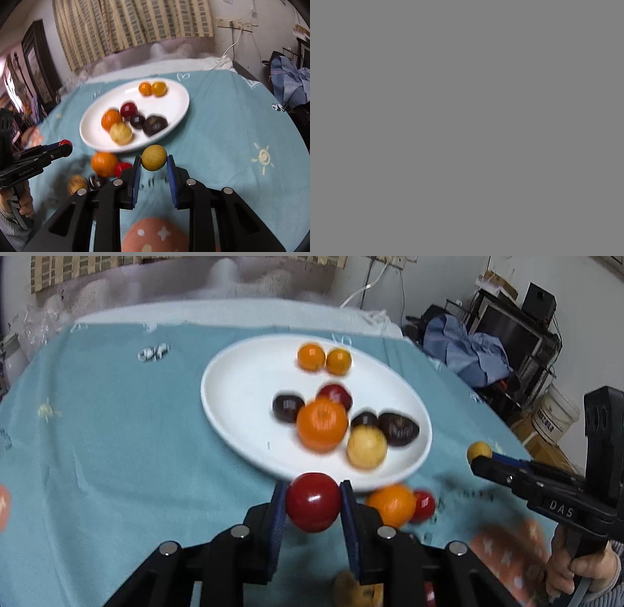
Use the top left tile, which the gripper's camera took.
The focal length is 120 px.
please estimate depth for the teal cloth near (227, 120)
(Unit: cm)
18.7 centimetres
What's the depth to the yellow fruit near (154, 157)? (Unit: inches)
4.4 inches
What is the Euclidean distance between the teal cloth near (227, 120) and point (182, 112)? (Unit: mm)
81 millimetres
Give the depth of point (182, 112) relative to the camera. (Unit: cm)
20.4 centimetres
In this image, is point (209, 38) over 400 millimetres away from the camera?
Yes
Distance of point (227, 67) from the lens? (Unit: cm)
34.7 centimetres
